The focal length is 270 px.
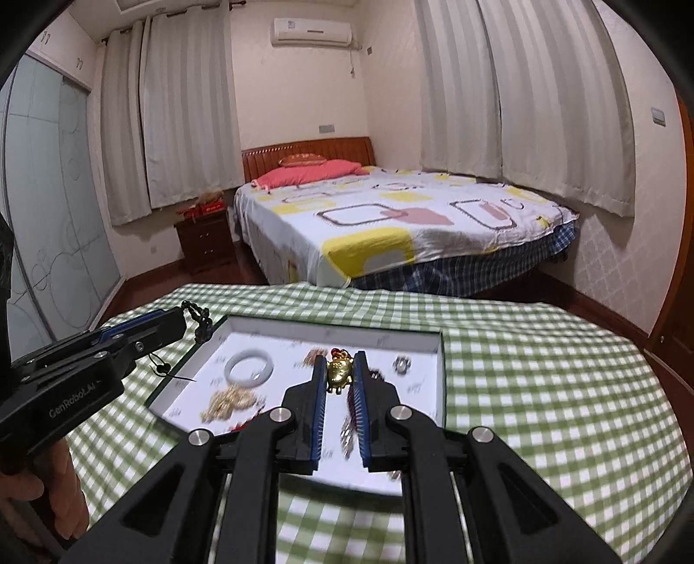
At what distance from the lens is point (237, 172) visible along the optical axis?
2060 millimetres

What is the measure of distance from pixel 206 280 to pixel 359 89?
2.51 m

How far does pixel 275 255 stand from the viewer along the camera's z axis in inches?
37.08

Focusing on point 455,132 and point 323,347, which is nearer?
point 323,347

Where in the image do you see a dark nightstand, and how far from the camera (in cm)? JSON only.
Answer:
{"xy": [204, 243], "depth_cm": 197.8}

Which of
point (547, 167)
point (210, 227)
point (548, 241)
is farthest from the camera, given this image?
point (210, 227)

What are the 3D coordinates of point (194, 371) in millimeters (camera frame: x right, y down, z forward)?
(-208, 106, 333)

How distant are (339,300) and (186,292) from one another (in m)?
0.42

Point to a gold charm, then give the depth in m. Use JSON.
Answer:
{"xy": [340, 373], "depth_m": 0.122}

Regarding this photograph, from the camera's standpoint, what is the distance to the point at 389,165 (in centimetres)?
243.1

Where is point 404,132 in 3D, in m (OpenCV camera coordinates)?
(0.600, -1.512, 2.041)

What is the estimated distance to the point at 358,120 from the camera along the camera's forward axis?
7.949 feet

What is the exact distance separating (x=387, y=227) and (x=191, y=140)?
7.189 feet

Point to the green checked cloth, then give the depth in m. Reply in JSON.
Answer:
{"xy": [543, 391], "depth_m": 0.241}

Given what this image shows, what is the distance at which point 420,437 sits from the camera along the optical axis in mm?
66

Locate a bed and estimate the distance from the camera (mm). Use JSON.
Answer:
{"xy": [413, 221], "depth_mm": 658}

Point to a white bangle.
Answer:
[249,367]

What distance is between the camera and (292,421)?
2.99 inches

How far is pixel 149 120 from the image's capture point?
4.734ft

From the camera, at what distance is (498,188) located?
1242 millimetres

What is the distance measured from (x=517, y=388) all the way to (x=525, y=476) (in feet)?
0.92

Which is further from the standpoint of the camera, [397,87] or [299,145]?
[299,145]

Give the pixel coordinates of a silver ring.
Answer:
[403,363]
